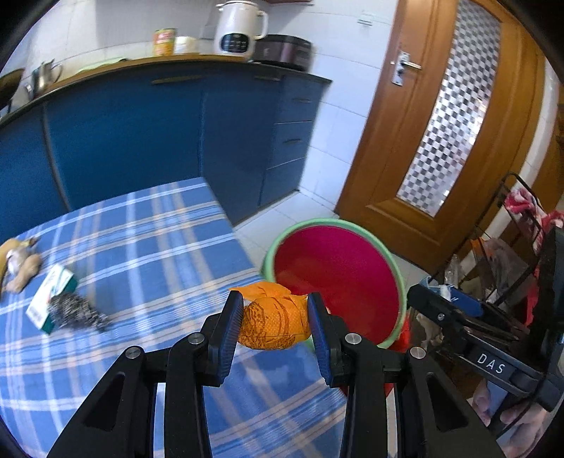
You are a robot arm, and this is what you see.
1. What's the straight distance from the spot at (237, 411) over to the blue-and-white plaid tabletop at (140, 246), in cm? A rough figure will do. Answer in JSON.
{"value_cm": 23}
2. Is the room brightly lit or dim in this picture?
Brightly lit
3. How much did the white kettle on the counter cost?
The photo doesn't show a price, so I can't tell what the kettle cost.
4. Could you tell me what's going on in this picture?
A black gripper holds a crumpled orange item over a checked tablecloth in a kitchen with blue cabinets, a wooden door and a round green-rimmed container with a dark pink inside.
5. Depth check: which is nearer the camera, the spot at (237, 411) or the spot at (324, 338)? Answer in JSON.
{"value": "spot at (324, 338)"}
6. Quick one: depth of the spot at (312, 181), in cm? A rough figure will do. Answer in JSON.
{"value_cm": 138}
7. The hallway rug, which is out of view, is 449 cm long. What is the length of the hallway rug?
449 cm
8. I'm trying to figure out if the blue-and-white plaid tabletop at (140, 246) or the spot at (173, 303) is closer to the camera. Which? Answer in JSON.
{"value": "spot at (173, 303)"}
